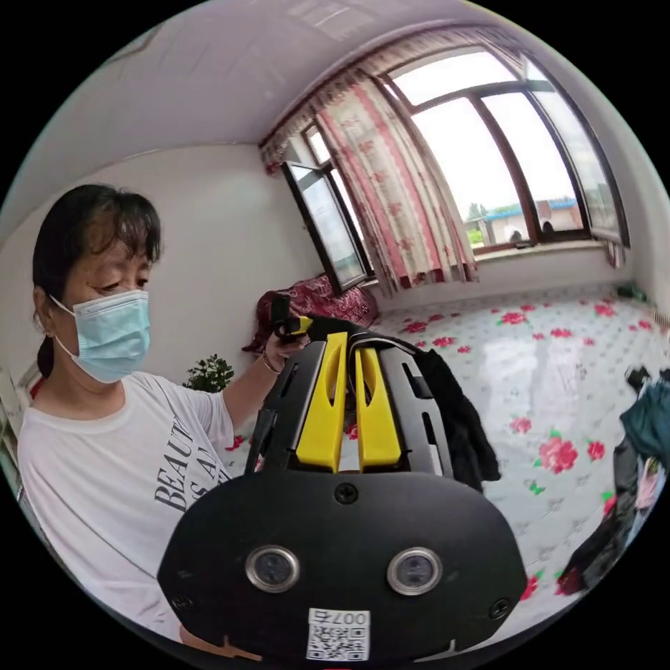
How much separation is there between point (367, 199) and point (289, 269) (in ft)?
3.05

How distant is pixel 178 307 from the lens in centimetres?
113.8

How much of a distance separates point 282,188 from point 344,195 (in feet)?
2.23

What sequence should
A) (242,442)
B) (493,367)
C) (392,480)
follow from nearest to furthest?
(392,480) < (493,367) < (242,442)

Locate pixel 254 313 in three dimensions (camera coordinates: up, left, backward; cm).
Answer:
(17.6, 65.5, -155.5)

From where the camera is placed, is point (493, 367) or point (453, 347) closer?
point (493, 367)

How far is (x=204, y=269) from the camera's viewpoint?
127.0cm

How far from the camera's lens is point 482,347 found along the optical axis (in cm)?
85.3

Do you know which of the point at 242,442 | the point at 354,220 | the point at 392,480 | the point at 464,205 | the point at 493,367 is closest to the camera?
the point at 392,480

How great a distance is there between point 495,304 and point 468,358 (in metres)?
0.68

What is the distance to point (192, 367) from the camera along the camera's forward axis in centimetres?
118.7

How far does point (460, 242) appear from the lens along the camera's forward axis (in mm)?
1135

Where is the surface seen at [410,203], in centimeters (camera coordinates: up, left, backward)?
(96.6, -54.5, -122.3)

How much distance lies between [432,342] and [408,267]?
68.0cm

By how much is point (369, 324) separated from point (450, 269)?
2.704 ft

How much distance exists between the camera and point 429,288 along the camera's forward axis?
1.50 m

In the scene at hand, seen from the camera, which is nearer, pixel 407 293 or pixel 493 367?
pixel 493 367

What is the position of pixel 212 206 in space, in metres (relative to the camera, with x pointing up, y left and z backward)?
(1.075, 1.024, -1.288)

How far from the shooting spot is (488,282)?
46.64 inches

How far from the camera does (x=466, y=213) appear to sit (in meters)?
1.18

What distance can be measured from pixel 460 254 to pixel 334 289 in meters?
1.01

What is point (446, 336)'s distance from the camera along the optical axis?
1.10m

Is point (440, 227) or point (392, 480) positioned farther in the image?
point (440, 227)
